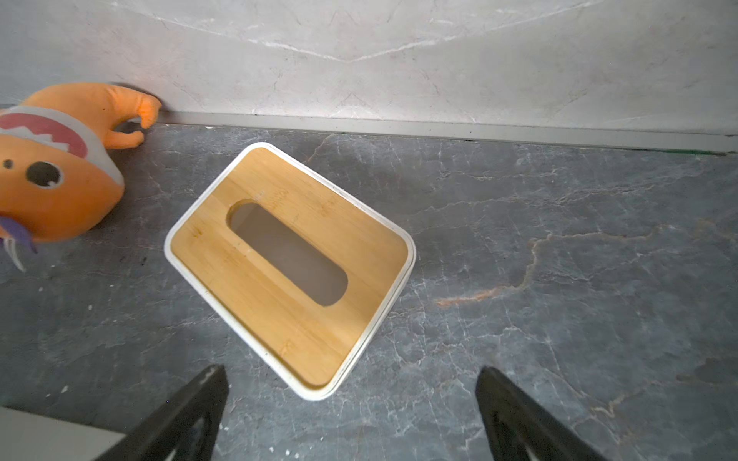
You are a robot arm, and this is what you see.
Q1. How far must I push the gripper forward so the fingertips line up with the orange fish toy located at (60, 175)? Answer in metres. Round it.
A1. 0.18m from the fingertips.

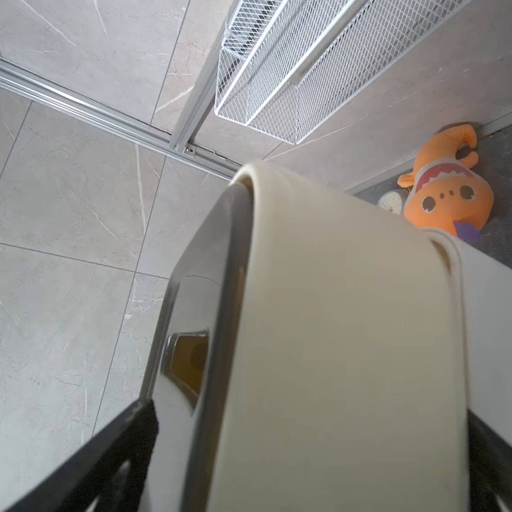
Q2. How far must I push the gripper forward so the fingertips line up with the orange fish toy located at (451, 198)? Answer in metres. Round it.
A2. 0.36m from the fingertips.

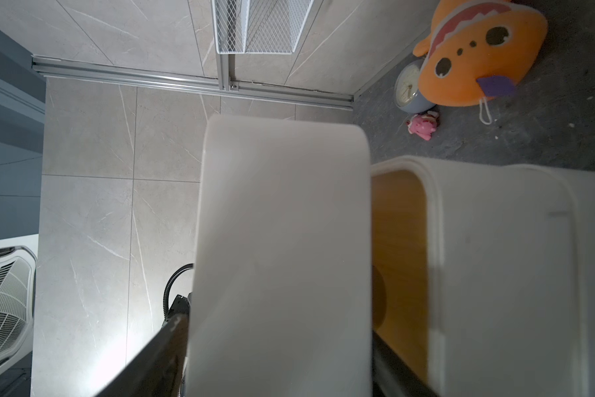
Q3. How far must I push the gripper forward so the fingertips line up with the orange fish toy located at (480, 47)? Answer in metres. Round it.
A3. 0.25m from the fingertips.

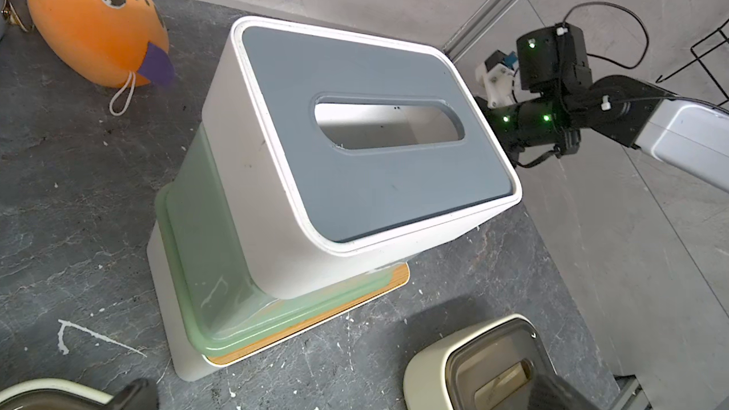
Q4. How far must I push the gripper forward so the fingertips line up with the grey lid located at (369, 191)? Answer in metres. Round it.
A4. 0.10m from the fingertips.

